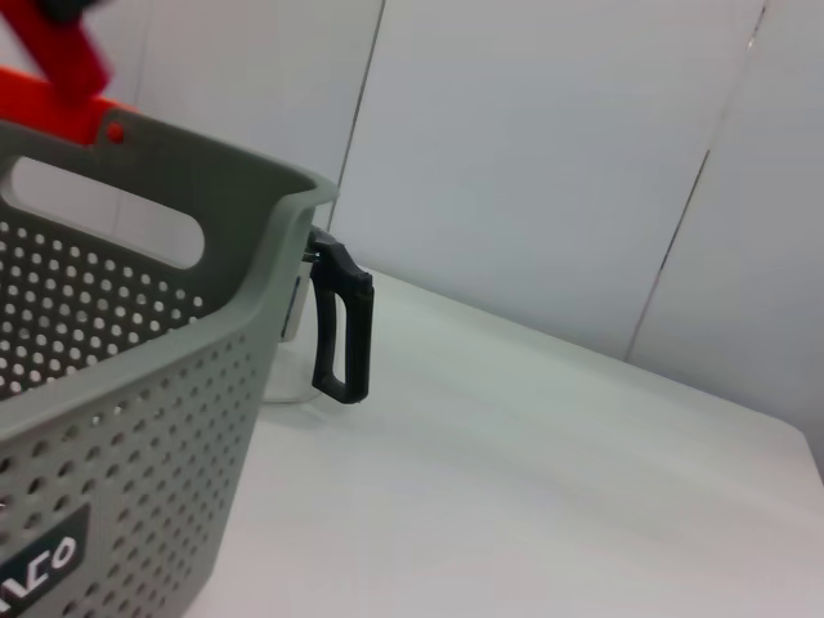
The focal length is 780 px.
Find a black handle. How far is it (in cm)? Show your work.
Position in the image: (336, 276)
Edges: (341, 244), (345, 404)
Apparent span = √((345 − 341)² + (404 − 244)²) = 160 px
Physical span ≈ 10.9 cm
Depth = focal length × physical span ÷ apparent span = 780 × 10.9 ÷ 160 = 53.1 cm
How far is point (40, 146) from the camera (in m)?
0.375
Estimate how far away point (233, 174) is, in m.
0.347
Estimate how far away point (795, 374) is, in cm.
84.9
